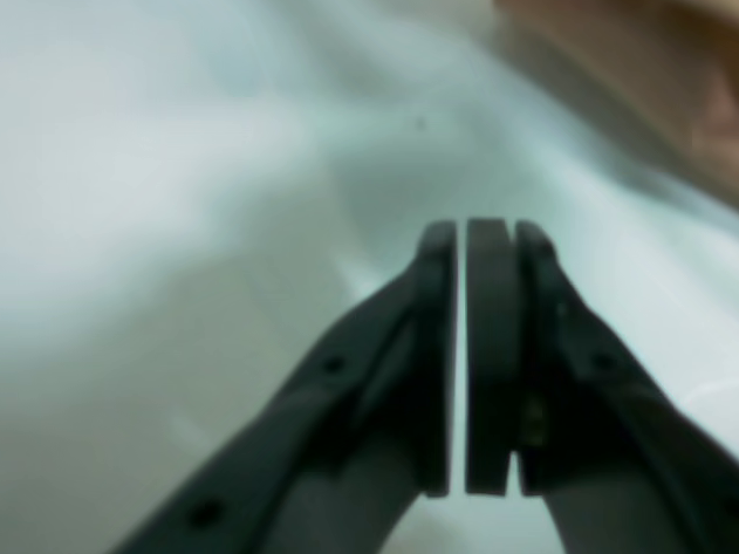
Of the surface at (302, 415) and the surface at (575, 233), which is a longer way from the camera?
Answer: surface at (575, 233)
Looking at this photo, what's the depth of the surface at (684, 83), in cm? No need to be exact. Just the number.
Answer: 14
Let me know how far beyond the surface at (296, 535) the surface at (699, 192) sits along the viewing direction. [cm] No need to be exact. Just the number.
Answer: 10
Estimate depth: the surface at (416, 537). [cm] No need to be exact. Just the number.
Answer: 16
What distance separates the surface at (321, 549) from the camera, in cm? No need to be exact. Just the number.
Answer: 7
